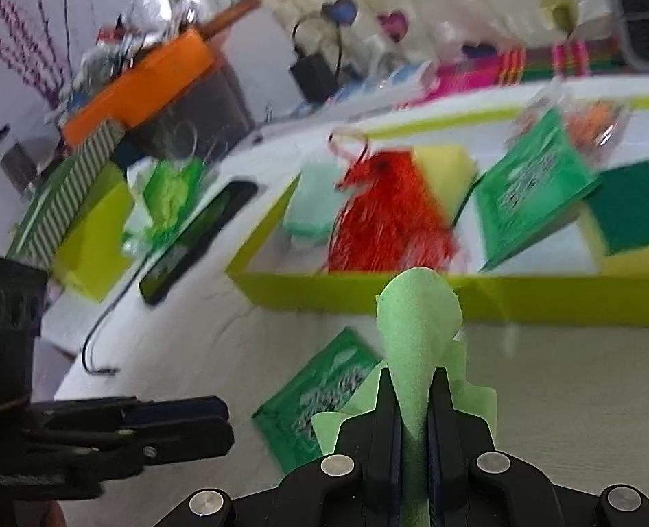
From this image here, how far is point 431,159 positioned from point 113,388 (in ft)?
1.023

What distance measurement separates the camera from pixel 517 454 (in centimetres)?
13.3

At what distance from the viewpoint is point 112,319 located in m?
0.428

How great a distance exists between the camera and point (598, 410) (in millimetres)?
126

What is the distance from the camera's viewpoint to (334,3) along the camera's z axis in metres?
0.476

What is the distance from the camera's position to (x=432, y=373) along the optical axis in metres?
0.100

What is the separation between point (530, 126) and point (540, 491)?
216 millimetres

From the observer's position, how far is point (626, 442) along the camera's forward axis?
111 millimetres

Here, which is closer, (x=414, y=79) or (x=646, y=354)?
(x=646, y=354)

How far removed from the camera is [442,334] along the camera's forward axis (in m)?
0.110

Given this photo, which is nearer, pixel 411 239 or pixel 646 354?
pixel 646 354

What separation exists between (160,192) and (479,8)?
1.524 ft

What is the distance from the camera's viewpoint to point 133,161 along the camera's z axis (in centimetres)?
59.1

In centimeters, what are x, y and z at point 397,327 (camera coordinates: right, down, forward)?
(1.9, 1.7, 10.8)

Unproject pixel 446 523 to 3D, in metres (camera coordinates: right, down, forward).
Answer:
(0.020, 0.047, 0.063)

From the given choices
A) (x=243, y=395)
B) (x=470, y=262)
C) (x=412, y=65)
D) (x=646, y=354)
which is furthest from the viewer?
(x=412, y=65)

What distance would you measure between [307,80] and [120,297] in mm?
360

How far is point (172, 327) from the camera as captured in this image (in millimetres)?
336

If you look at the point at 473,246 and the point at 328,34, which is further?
the point at 328,34

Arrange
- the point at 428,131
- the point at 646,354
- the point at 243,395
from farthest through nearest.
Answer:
1. the point at 428,131
2. the point at 243,395
3. the point at 646,354

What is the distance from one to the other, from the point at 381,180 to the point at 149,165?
397mm

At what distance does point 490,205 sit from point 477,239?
2.2cm

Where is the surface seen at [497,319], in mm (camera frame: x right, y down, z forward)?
(77, 25, 176)
